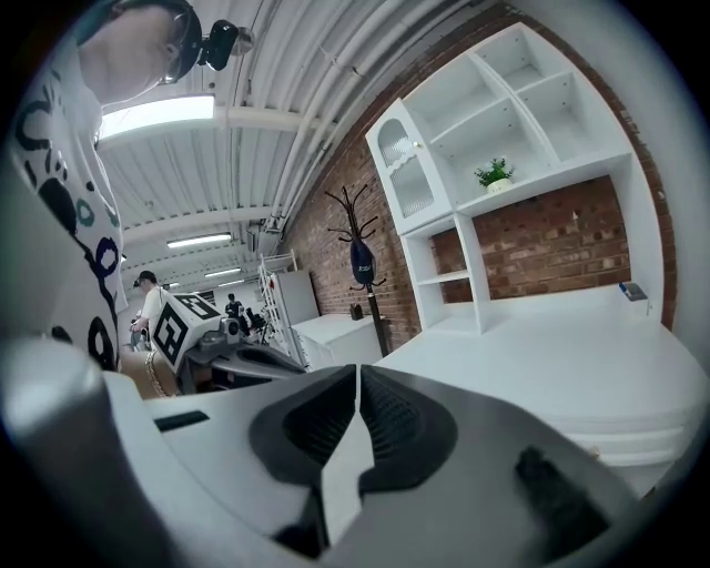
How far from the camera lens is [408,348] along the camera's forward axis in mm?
686

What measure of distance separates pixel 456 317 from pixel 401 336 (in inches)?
25.53

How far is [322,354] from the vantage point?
1.369 metres

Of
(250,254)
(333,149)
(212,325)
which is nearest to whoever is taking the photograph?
(212,325)

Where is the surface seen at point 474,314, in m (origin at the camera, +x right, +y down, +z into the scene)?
(0.619, 0.170, 0.777)

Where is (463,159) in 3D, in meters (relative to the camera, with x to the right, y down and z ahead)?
(0.537, -0.630, 0.654)

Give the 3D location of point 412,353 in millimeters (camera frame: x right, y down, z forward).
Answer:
(225, 293, 645)

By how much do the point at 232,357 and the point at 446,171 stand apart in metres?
0.931

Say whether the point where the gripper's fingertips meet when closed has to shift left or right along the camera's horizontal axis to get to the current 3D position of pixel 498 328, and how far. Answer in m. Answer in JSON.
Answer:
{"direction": "right", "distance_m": 0.593}

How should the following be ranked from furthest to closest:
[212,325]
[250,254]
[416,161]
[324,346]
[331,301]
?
[250,254] → [331,301] → [324,346] → [416,161] → [212,325]

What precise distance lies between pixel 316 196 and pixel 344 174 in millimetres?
725

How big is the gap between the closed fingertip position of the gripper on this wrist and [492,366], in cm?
53.3

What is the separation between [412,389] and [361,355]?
1327 millimetres

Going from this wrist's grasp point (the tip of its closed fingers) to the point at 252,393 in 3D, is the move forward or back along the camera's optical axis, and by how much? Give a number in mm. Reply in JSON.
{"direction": "back", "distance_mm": 50}

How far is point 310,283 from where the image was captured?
2.712 meters

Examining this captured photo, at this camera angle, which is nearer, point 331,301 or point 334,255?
point 334,255

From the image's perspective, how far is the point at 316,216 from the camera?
88.32 inches

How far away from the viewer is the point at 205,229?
248.2cm

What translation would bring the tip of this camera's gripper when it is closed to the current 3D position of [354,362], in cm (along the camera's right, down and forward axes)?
(-2.0, 57.5, 113.7)

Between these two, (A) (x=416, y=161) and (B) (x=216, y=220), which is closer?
(A) (x=416, y=161)

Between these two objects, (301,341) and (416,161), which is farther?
(301,341)

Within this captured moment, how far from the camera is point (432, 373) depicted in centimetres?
47.7

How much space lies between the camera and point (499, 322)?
23.85 inches

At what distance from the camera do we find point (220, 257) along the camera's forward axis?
151.39 inches

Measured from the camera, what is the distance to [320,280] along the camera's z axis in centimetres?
251.2

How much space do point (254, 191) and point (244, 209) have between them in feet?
1.725

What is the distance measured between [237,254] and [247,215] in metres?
1.895
